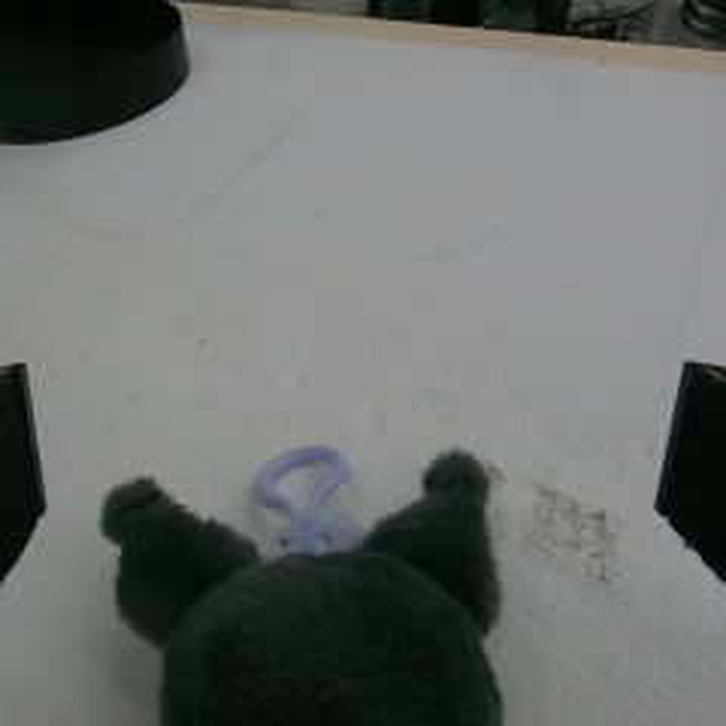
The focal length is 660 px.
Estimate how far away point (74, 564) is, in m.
0.185
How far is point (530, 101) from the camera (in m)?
0.340
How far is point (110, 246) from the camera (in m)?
0.295
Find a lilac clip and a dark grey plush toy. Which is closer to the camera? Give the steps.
Lilac clip: at (307, 536), depth ≈ 18.1 cm
Dark grey plush toy: at (328, 639), depth ≈ 11.3 cm
Depths: 11.3 < 18.1
Answer: dark grey plush toy
